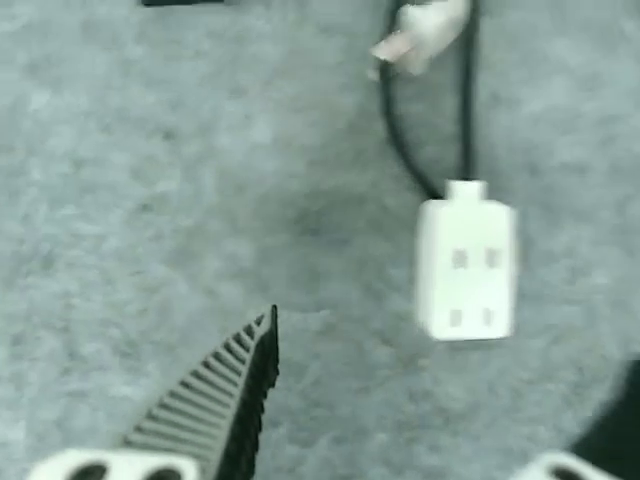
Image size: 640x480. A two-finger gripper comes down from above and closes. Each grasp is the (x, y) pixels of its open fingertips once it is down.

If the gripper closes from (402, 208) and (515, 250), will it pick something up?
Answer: Yes

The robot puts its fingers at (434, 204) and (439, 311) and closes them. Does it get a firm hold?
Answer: No

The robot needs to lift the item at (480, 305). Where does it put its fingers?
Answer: [[390, 256], [517, 256]]

